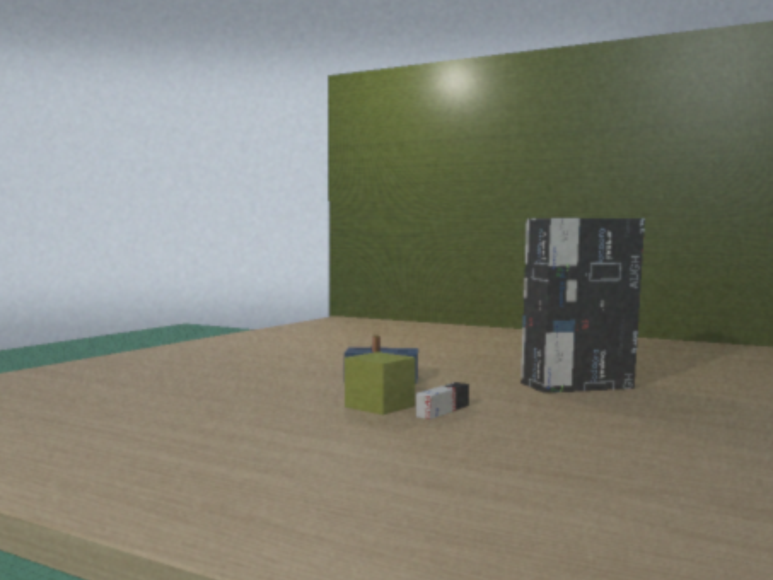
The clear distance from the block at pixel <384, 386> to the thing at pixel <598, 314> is 162 mm.
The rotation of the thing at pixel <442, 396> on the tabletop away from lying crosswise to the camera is 55°.
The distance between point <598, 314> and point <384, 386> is 275 mm.
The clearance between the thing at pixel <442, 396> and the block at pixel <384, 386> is 26 mm.
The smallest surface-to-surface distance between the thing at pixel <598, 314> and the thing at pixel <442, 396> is 113 mm.
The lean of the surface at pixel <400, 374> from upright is 0°.
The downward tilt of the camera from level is 4°.
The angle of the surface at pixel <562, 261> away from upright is 0°.
